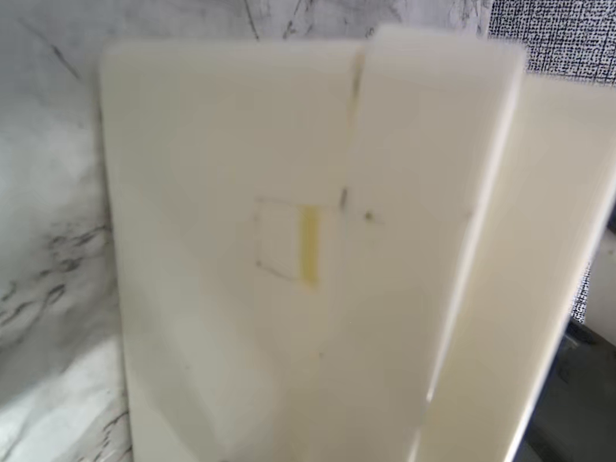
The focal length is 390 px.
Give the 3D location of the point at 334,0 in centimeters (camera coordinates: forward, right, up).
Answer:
(14.2, 1.0, 7.5)

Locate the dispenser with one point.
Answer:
(253, 297)

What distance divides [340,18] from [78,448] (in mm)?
150

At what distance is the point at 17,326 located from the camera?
0.079 m

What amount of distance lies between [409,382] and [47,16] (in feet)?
0.283

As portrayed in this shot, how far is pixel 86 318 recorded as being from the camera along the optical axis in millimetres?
89

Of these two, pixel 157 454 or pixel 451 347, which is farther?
pixel 157 454

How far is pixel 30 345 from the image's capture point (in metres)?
0.081

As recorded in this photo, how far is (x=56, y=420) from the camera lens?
0.089m

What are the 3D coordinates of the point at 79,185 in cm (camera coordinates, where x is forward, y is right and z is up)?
(8.3, -4.5, 0.8)

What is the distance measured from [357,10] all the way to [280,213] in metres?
0.118

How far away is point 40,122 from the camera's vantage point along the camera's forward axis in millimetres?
76

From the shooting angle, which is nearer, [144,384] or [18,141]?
[18,141]

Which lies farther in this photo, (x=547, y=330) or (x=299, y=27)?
(x=299, y=27)

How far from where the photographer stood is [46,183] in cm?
7.8

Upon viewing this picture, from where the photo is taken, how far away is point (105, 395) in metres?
0.097

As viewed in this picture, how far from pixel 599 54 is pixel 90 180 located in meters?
0.496

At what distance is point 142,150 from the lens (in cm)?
8.2
